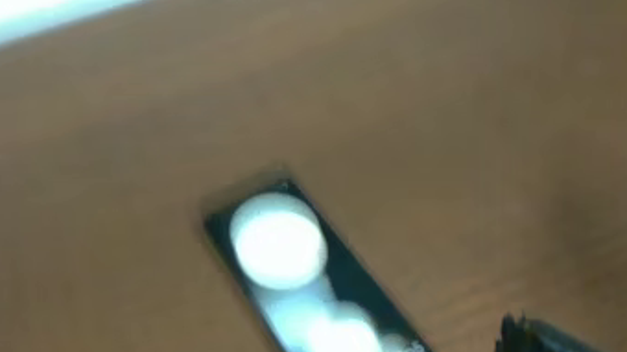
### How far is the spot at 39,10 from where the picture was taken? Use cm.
52.2

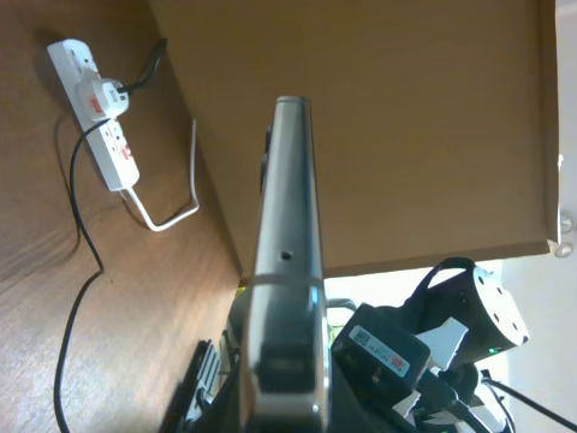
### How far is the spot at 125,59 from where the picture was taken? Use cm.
69.7

